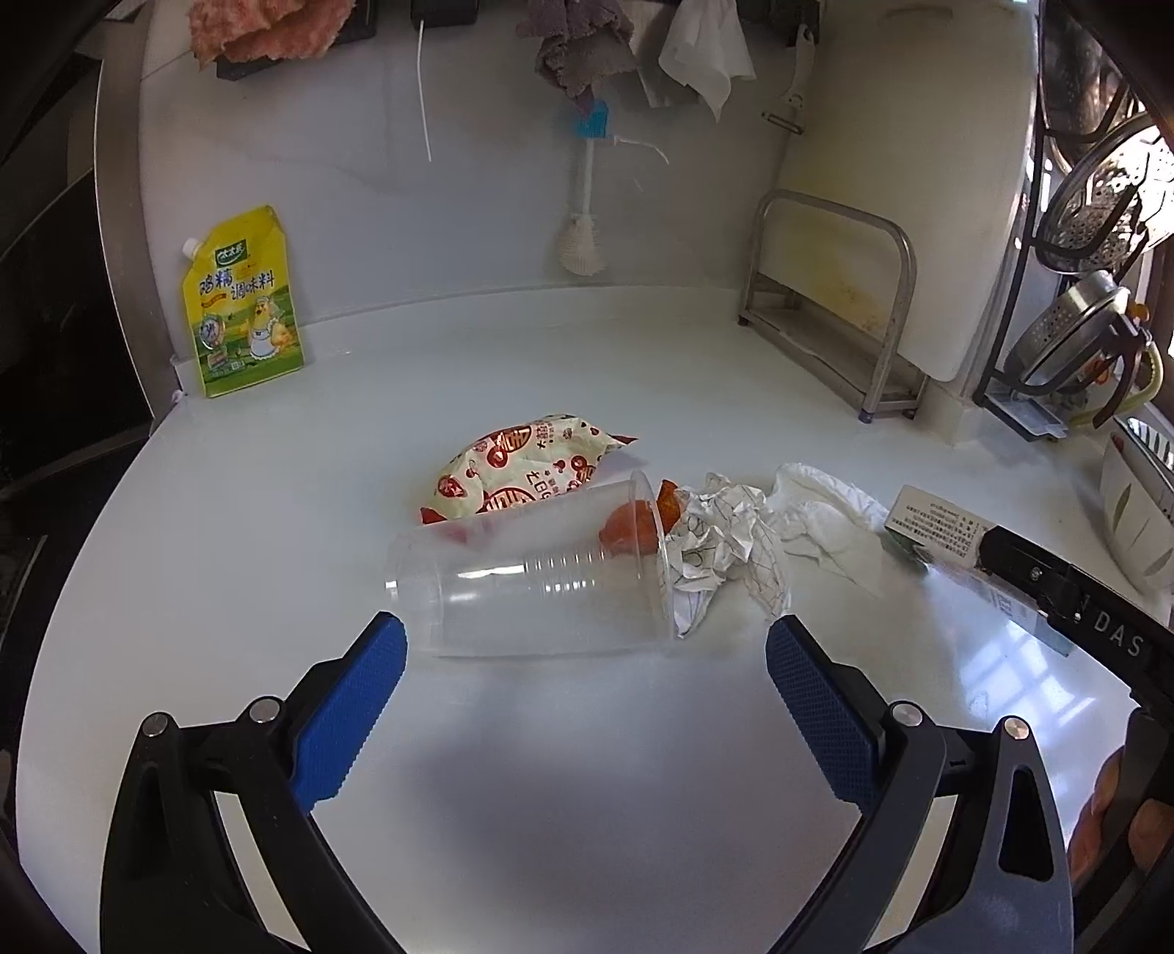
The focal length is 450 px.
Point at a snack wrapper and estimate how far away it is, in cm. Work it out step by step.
Pixel: (552, 455)
Edge pixels: (514, 426), (534, 500)
Size in the image = sqrt((534 - 514)^2 + (500 - 426)^2) = 77 px
Physical size ≈ 3.9 cm
Distance = focal length * physical size / size in the image = 450 * 3.9 / 77 = 22.8 cm
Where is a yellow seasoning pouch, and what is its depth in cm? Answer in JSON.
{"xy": [238, 303], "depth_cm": 31.8}
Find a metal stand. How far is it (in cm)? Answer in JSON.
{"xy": [821, 343], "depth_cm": 39.8}
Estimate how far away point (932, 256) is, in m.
0.226
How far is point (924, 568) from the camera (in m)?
0.209
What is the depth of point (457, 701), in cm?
15.7
